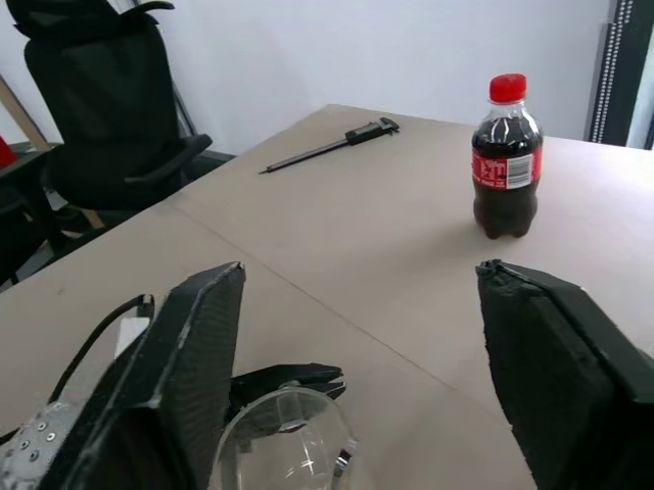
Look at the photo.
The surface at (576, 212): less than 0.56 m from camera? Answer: Yes.
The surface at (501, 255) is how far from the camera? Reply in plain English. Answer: The surface at (501, 255) sits 38.4 cm from the camera.
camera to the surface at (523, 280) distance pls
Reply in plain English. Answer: Relative to the camera, the surface at (523, 280) sits at a depth of 8.0 cm.
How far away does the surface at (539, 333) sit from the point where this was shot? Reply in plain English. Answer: The surface at (539, 333) lies at roughly 7.0 cm from the camera.
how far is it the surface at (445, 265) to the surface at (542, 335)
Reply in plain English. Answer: The direct distance between the surface at (445, 265) and the surface at (542, 335) works out to 33.4 cm.
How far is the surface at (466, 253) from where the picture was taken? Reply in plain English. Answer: The z-distance from the camera to the surface at (466, 253) is 39.8 cm.
